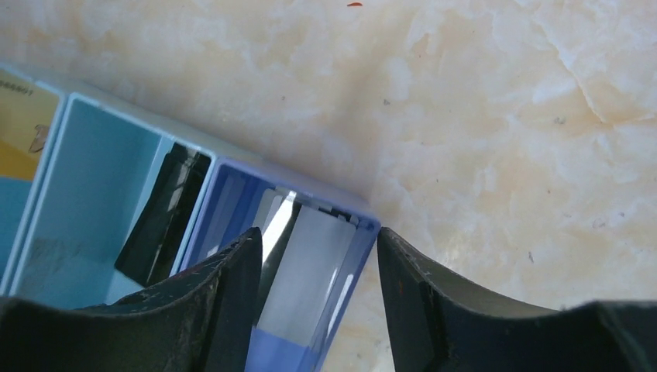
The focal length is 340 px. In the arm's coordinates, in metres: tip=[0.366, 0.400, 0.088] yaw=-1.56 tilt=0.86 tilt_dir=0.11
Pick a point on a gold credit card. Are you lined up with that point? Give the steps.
Gold credit card: pixel (28, 104)
Spot straight below the gripper: (332, 220)
Error right in the picture ≈ -0.154 m
Error up in the picture ≈ 0.063 m
Picture right, in the arm's axes = (cos(yaw), sin(yaw)) = (cos(-1.56), sin(-1.56)) = (0.011, -1.000)
Picture up, in the arm's axes = (-sin(yaw), cos(yaw)) = (1.000, 0.011)
Move = error right × picture right + error up × picture up = -0.154 × (0.011, -1.000) + 0.063 × (1.000, 0.011) = (0.061, 0.155) m
Goal = tip + move = (0.366, 0.400) + (0.061, 0.155) = (0.427, 0.555) m
Distance to move = √(0.061² + 0.155²) = 0.167 m
Lined up (within 0.02 m)? 0.167 ≥ 0.02, so no
